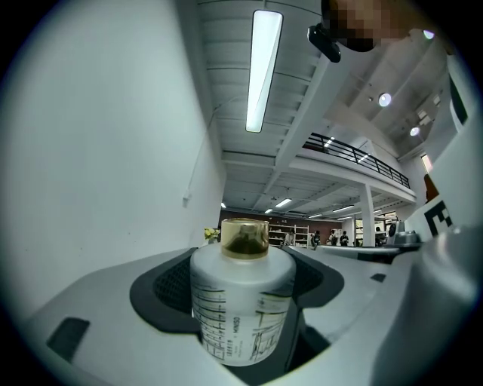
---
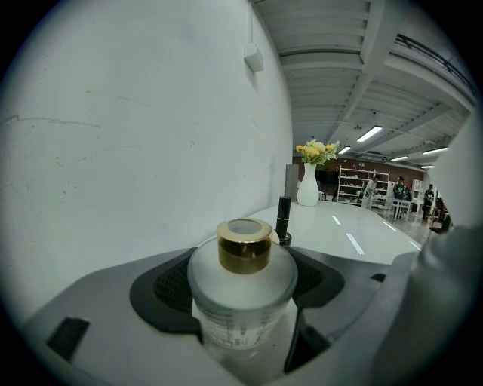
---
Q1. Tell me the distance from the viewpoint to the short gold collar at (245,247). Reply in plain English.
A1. Close to 6 cm.

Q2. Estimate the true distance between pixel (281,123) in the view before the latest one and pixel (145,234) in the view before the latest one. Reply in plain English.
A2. Somewhere around 193 cm.

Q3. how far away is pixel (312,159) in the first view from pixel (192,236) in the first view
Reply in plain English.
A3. Estimated: 256 cm.

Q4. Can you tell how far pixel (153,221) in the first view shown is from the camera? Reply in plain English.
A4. Pixel (153,221) in the first view shown sits about 60 cm away.

